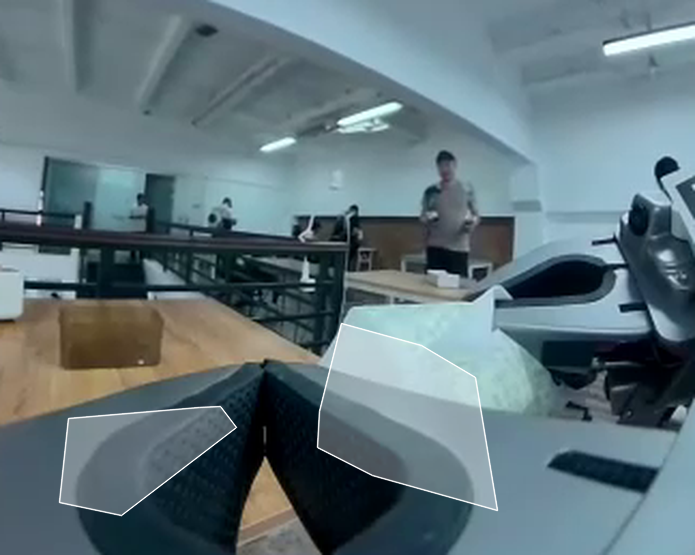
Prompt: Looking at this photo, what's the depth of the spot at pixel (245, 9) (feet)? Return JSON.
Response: {"value_ft": 4.4}

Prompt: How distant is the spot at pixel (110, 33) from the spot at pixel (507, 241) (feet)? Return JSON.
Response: {"value_ft": 23.9}

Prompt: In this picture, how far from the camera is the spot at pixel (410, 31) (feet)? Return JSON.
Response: {"value_ft": 8.0}

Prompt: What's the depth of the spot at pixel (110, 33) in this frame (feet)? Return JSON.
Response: {"value_ft": 10.2}

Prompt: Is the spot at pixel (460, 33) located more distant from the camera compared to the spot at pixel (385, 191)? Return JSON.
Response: {"value": false}

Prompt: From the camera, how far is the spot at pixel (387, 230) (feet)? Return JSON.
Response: {"value_ft": 21.7}

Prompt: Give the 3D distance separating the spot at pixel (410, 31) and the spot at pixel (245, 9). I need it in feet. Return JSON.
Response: {"value_ft": 5.6}

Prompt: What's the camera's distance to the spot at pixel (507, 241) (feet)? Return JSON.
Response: {"value_ft": 18.1}

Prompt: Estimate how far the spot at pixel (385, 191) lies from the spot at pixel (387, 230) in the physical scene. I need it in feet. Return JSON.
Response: {"value_ft": 2.6}

